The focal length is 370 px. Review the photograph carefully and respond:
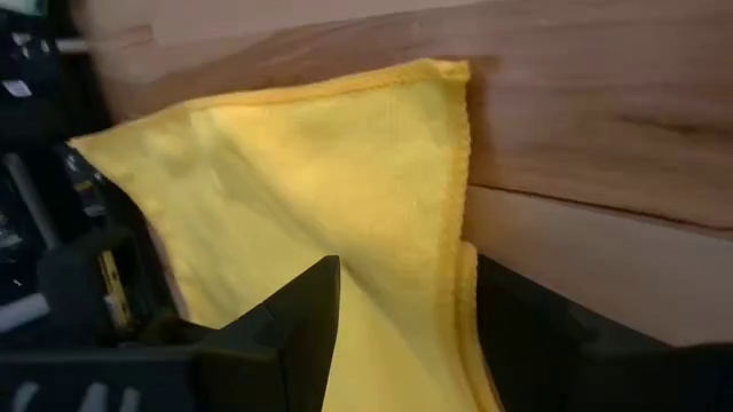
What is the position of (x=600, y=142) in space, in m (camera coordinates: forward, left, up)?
(0.075, -0.046, 0.013)

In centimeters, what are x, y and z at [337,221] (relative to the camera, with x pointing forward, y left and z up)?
(12.8, 1.3, -0.5)

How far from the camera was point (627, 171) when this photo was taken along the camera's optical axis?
74 millimetres

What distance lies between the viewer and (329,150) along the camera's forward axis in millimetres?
125

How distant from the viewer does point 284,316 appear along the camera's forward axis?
0.068m

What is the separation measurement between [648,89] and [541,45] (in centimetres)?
2.2

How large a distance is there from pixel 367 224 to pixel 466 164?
0.039 metres

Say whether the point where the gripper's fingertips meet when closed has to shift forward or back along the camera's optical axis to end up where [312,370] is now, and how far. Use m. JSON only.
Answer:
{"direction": "back", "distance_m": 0.035}

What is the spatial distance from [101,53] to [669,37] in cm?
35.1

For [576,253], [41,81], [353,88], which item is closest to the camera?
[576,253]

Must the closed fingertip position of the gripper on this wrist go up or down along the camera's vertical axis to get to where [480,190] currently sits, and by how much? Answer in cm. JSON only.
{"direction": "up", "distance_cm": 2.3}

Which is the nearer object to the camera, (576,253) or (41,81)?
(576,253)

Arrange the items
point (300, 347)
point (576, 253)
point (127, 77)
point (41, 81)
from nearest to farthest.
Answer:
point (300, 347) < point (576, 253) < point (127, 77) < point (41, 81)

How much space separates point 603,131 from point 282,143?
4.02 inches

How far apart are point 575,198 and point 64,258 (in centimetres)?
22.3

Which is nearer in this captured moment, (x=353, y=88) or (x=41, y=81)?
(x=353, y=88)

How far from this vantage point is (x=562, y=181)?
3.26 inches

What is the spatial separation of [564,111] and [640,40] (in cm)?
1.7

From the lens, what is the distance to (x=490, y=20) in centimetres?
8.1

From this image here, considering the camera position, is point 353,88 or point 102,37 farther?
point 102,37

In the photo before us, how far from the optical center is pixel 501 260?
0.333 feet

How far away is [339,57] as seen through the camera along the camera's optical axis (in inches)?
4.55

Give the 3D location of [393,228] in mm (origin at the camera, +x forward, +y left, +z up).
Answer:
(113, -6, -7)

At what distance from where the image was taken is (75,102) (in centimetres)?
31.3

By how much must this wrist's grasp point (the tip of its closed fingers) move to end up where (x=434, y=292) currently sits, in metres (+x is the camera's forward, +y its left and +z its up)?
(0.000, -0.007, -0.007)

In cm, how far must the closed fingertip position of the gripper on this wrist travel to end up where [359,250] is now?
2.2

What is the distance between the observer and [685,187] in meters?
0.068
